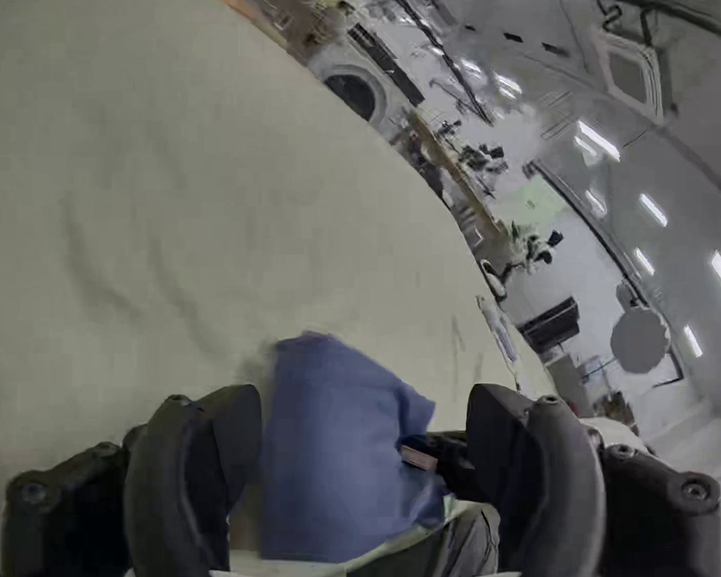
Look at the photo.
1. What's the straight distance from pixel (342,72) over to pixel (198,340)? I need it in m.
1.54 m
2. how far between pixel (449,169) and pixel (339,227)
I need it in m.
1.69 m
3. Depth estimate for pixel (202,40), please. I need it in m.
0.32 m
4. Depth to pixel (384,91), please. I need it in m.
1.30 m
